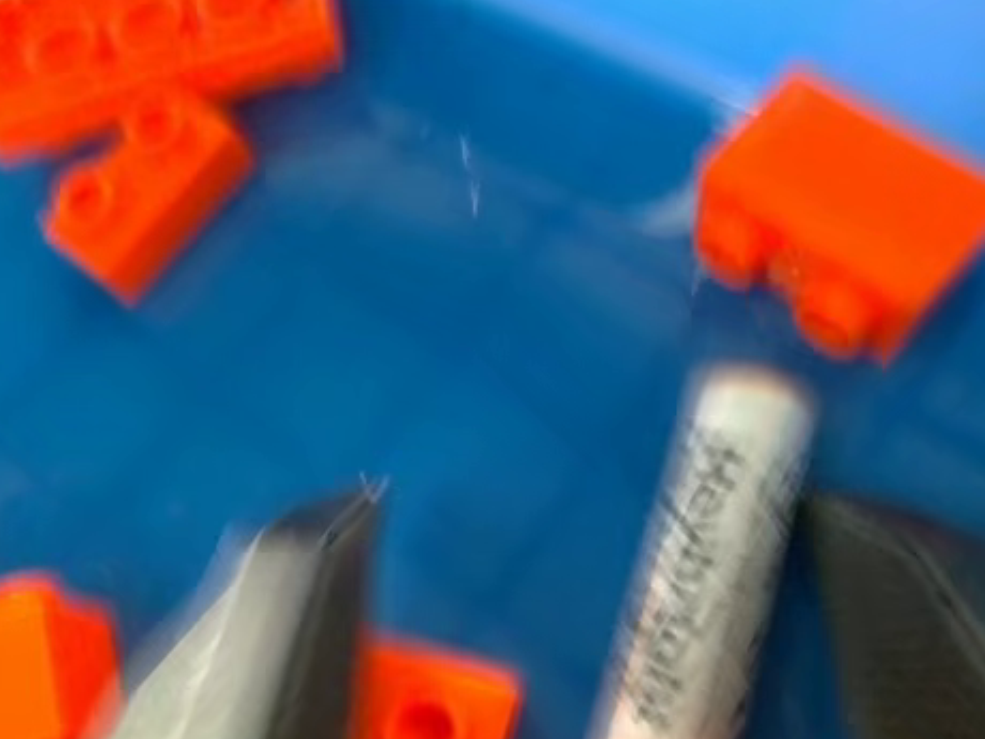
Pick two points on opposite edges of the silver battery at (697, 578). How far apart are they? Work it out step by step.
Physical size ≈ 1.6 cm
Edge pixels: (639, 564), (774, 598)
Size in the image = √((774 − 639)² + (598 − 564)²) = 139 px
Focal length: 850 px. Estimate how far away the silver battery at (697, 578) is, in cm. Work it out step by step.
Depth = focal length × physical size ÷ size in the image = 850 × 1.6 ÷ 139 = 9.8 cm
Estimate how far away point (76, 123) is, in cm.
13.4
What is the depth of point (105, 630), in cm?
11.2
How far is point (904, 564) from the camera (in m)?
0.076
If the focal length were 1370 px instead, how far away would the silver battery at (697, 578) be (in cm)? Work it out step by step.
Depth = focal length × physical size ÷ size in the image = 1370 × 1.6 ÷ 139 = 15.8 cm
